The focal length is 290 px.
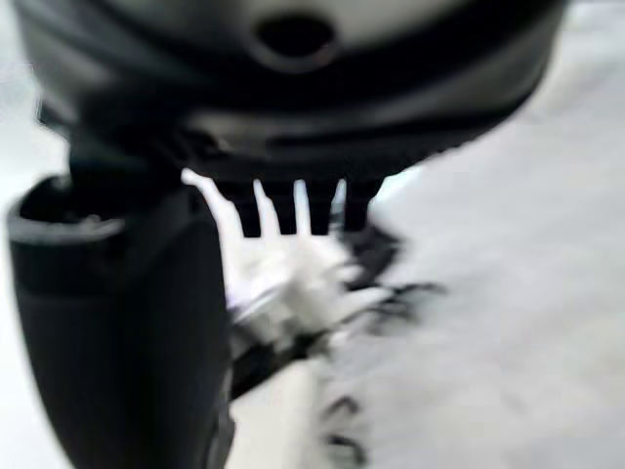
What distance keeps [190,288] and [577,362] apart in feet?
4.153

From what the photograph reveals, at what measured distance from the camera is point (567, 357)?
955mm

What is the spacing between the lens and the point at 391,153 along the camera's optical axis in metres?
0.068

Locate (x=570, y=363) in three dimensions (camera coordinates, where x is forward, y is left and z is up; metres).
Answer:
(0.931, -0.831, -0.383)

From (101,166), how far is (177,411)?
0.062 metres

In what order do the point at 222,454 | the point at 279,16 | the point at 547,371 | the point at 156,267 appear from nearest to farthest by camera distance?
the point at 279,16 → the point at 156,267 → the point at 222,454 → the point at 547,371

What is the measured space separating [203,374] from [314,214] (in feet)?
0.227

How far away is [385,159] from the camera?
71 mm

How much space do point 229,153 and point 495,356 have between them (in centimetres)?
142.3

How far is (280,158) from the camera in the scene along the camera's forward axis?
0.219 ft

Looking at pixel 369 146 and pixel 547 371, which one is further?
pixel 547 371

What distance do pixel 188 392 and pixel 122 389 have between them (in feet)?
0.062

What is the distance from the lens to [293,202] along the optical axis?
0.382 feet

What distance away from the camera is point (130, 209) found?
61 millimetres

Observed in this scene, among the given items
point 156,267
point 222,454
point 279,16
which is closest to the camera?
point 279,16

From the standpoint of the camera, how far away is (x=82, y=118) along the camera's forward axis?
54 mm

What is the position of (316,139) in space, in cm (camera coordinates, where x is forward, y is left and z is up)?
(6.1, -0.1, 2.2)

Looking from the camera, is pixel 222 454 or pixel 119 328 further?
pixel 222 454

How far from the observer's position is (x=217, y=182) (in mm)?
91

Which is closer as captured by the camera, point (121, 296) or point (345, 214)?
point (121, 296)

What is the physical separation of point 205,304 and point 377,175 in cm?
6.0

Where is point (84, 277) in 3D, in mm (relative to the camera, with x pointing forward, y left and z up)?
(57, 43, -6)

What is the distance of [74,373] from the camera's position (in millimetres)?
60
